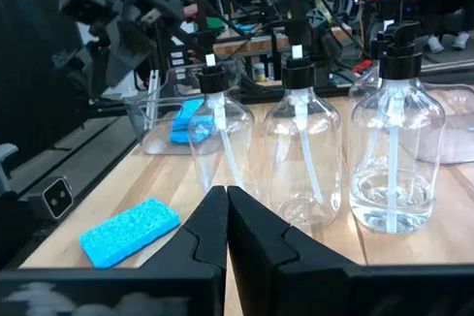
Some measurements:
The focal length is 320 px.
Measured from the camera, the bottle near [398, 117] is 25.8 cm away.
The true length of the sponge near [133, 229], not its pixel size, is 10.2 cm.
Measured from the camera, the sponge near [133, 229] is 35.5 cm away.
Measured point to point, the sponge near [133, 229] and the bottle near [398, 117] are 28.3 cm apart.
